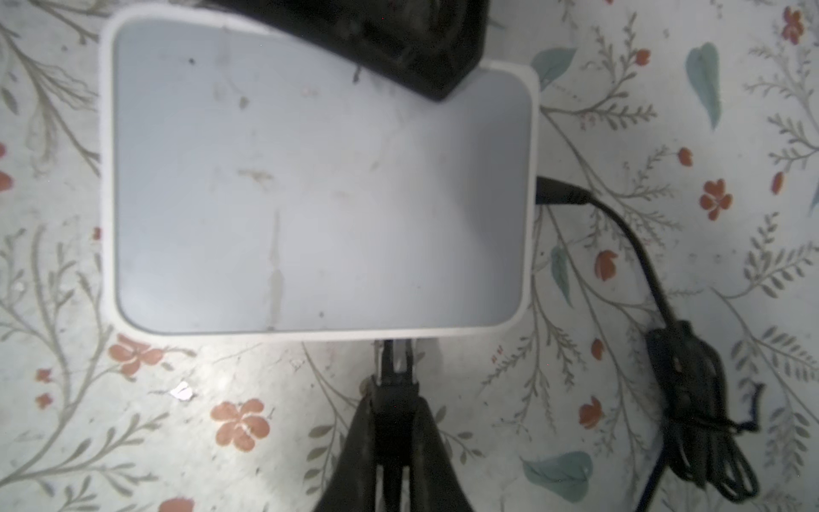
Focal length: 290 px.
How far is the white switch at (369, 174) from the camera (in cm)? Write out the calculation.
True span ~ 10.9 cm
Edge pixels: (100, 172), (536, 176)
Span in pixels = sqrt((536 - 100)**2 + (176 - 172)**2) = 436 px
Distance from the camera = focal length * true span / span in pixels = 290 * 10.9 / 436 = 7.2 cm
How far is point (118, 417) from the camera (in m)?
0.083
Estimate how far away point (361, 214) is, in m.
0.075
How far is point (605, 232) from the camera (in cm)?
11.2
